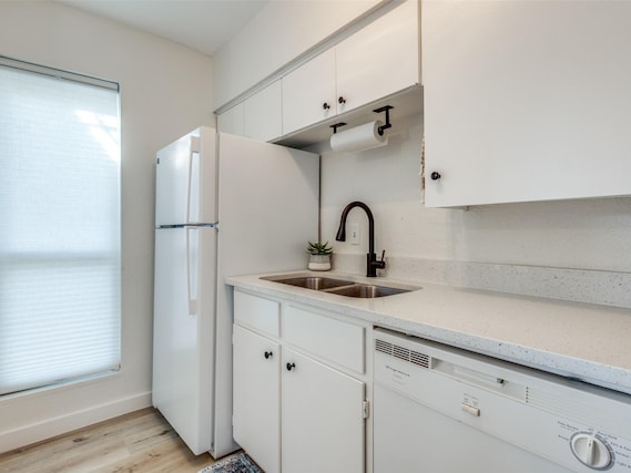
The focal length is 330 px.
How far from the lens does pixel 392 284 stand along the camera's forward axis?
1.57 metres

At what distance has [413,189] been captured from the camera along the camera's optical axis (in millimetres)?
1631

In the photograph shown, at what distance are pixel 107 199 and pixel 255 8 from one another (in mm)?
1502

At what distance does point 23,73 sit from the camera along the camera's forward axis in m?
1.89

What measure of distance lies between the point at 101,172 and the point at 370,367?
6.64ft

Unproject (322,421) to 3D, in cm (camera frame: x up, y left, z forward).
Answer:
(-67, -3, 120)

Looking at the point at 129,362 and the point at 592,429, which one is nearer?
the point at 592,429

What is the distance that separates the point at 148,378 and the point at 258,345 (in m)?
1.21

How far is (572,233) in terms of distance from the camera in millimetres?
1138

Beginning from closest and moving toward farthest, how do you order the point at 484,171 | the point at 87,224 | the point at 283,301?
the point at 484,171 → the point at 283,301 → the point at 87,224

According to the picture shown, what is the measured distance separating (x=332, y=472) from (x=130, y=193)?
6.50ft

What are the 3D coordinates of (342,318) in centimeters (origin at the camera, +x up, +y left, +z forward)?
(-28, -9, 113)

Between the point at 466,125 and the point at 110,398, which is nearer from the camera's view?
the point at 466,125

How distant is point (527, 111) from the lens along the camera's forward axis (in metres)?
0.97

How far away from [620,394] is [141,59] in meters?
2.82

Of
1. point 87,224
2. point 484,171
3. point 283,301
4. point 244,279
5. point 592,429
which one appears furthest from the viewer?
point 87,224

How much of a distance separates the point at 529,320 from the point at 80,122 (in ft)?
8.14

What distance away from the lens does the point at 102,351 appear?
213 cm

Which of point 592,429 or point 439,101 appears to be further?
point 439,101

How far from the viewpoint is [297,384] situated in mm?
1320

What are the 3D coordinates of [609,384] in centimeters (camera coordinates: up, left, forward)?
(-26, -52, 59)

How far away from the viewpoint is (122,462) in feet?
5.62

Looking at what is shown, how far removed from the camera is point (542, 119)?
936mm
